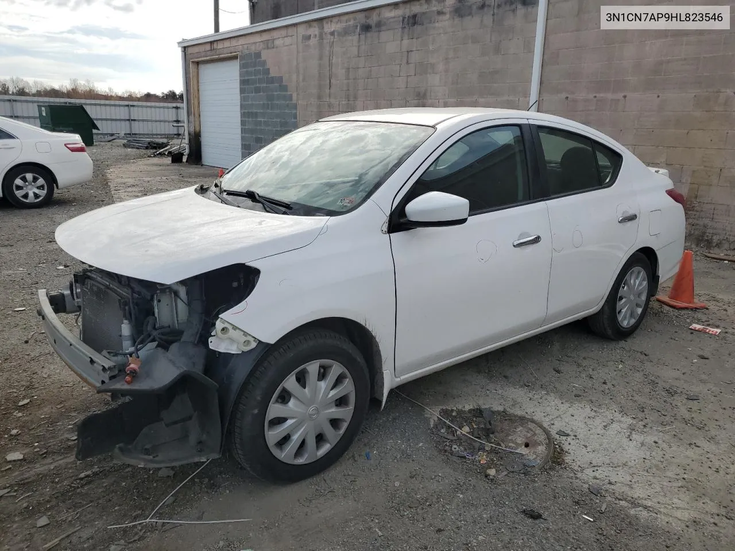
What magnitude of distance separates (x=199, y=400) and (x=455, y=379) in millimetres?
1945

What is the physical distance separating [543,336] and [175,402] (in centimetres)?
310

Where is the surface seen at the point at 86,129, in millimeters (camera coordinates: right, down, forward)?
(-11886, -6180, 24469)

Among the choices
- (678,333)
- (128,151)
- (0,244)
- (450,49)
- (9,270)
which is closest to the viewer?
(678,333)

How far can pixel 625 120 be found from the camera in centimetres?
809

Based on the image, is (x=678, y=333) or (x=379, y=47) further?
(x=379, y=47)

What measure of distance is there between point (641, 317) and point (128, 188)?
35.8 ft

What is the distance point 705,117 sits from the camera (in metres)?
7.38

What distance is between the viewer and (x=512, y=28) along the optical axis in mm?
9227

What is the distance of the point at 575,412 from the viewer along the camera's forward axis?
3.56 metres

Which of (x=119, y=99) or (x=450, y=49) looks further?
(x=119, y=99)

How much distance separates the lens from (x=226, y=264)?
243cm

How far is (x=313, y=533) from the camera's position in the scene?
8.23 ft

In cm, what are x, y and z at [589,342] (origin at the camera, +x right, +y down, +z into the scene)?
(176, 53, 459)

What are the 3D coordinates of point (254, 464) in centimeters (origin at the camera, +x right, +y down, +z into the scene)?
(-51, 85, 261)

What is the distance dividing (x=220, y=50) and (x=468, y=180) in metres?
15.4

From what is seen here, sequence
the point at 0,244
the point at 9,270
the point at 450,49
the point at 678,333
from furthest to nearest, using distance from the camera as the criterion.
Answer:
the point at 450,49 > the point at 0,244 > the point at 9,270 > the point at 678,333

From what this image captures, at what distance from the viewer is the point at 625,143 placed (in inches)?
320

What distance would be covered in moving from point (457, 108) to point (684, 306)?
126 inches

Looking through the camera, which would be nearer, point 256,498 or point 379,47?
point 256,498

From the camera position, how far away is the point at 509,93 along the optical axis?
941 centimetres

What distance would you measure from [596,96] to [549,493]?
7.03 metres

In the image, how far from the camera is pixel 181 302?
2.68m
